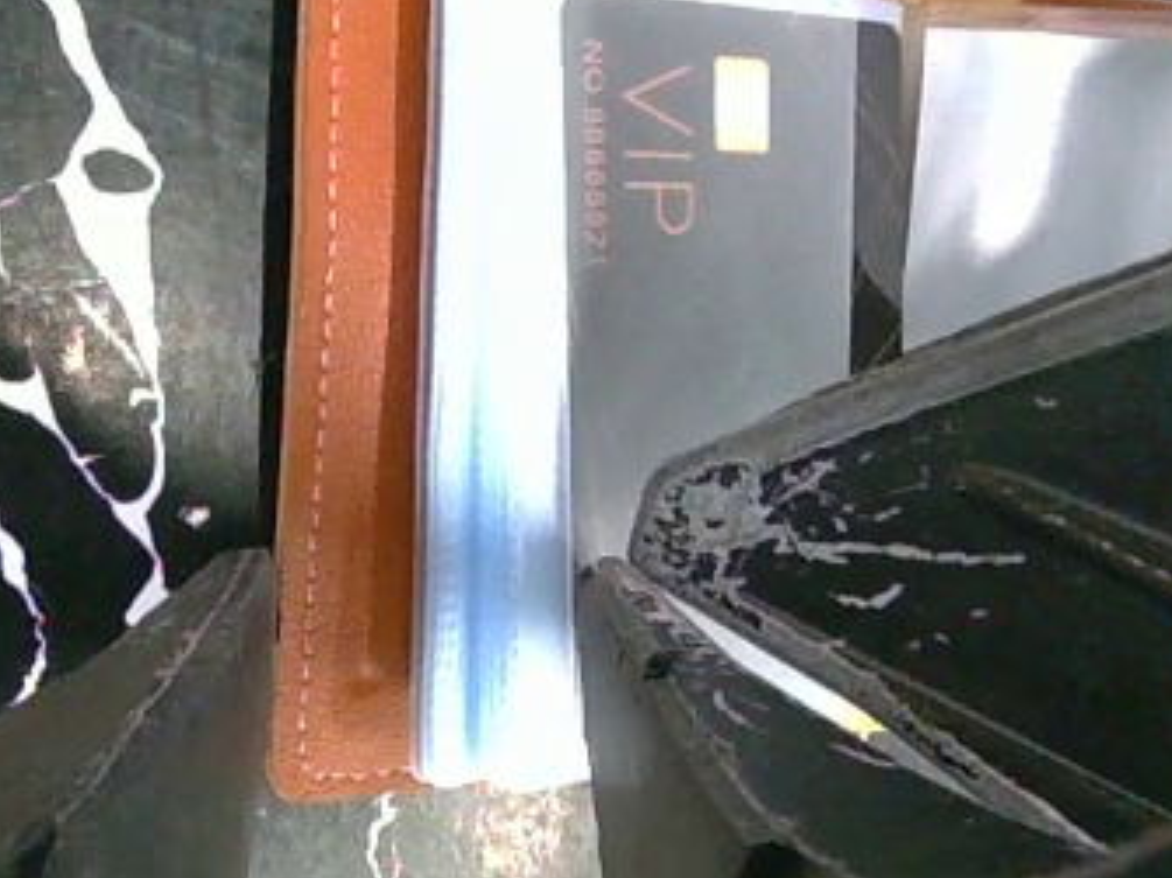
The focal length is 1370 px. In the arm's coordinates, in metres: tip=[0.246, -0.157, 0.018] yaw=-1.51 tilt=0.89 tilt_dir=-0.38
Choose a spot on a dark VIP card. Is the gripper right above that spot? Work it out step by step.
Dark VIP card: pixel (718, 120)
Spot straight below the gripper: (418, 590)
Offset right in the image ≈ 0.037 m
Offset up in the image ≈ 0.053 m
Image right, in the arm's axes = (cos(yaw), sin(yaw)) = (cos(-1.51), sin(-1.51)) = (0.061, -0.998)
Image up, in the arm's axes = (-sin(yaw), cos(yaw)) = (0.998, 0.061)
Move = offset right · image right + offset up · image up = 0.037 · (0.061, -0.998) + 0.053 · (0.998, 0.061) = (0.055, -0.034) m
Target = tip + move = (0.246, -0.157) + (0.055, -0.034) = (0.301, -0.191) m
Distance to move = √(0.055² + (-0.034)²) = 0.065 m
Lined up (within 0.02 m)? 0.065 ≥ 0.02, so no
